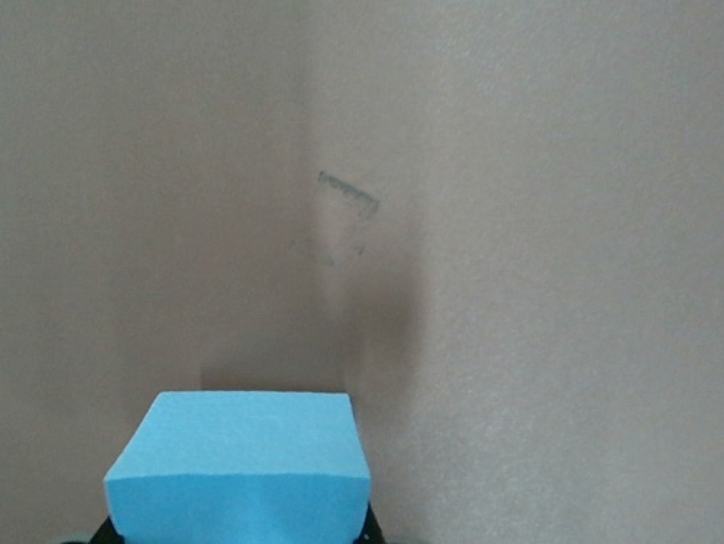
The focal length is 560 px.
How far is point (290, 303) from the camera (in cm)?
17.3
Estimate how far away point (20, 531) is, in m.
0.203
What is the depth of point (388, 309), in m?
0.170
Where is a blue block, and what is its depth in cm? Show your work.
Position in the image: (238, 489)
Opposite edges: (114, 523), (361, 523)
Apparent size = 361 - 114 = 247 px
Actual size: about 5.3 cm
Distance from the camera = focal length * actual size / apparent size = 560 * 5.3 / 247 = 12.0 cm
